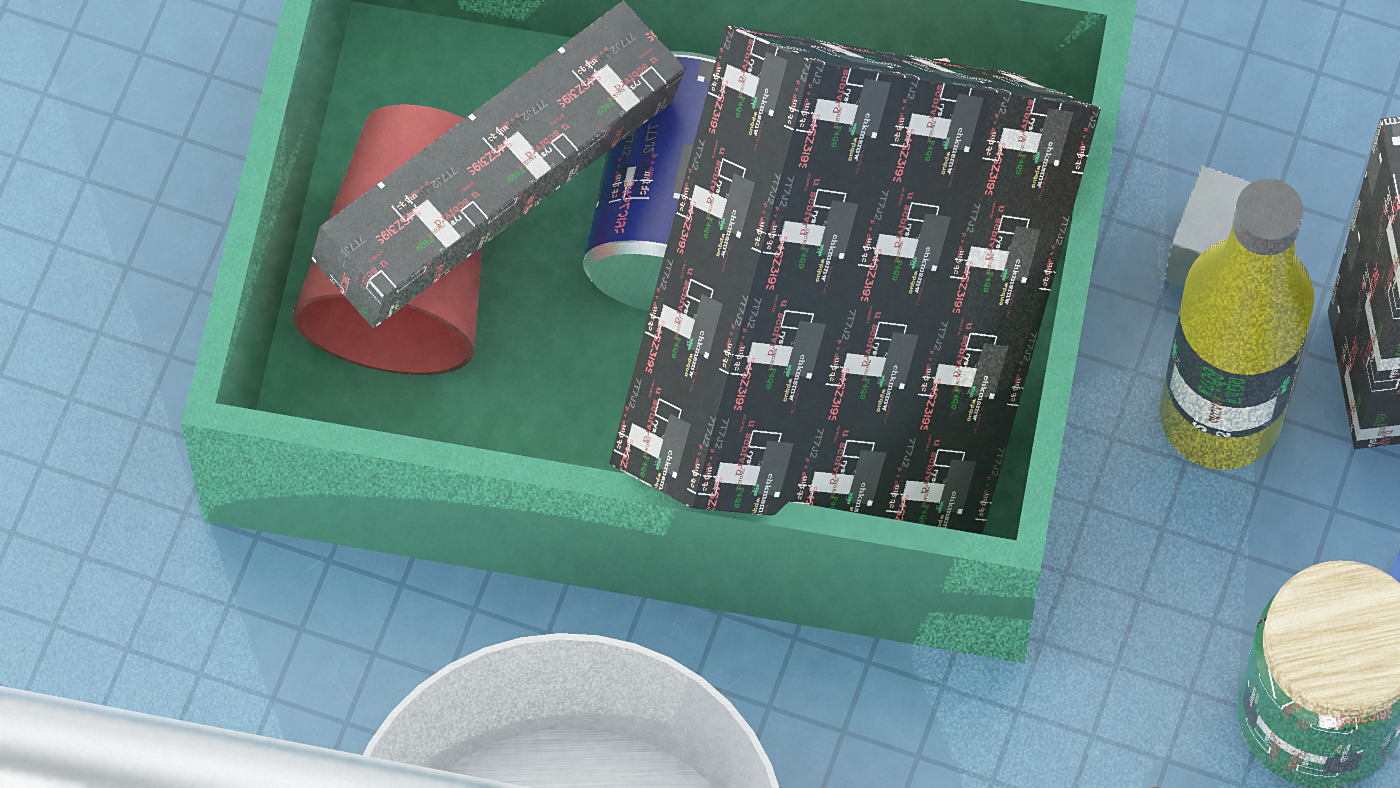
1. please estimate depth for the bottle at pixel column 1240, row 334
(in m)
about 2.43 meters
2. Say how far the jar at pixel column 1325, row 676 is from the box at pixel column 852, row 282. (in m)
about 0.28 meters
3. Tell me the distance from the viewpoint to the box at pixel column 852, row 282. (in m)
about 2.41 meters
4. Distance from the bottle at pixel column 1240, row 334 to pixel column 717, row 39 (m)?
about 0.34 meters
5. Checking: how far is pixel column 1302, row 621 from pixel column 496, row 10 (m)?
about 0.53 meters
